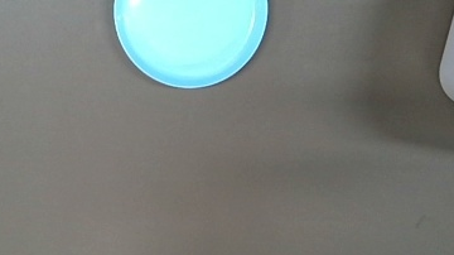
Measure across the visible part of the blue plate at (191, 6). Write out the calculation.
Real size ≈ 18.4 cm
Edges: (115, 10), (266, 10)
Apparent size = 266 - 115 = 151 px
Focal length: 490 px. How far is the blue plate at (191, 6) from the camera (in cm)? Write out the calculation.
Depth = focal length · real size / apparent size = 490 · 18.4 / 151 = 59.7 cm
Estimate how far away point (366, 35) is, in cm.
60.5
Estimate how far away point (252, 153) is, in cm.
64.1
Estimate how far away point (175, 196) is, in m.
0.657
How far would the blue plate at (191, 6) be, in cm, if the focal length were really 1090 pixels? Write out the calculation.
Depth = focal length · real size / apparent size = 1090 · 18.4 / 151 = 132.8 cm
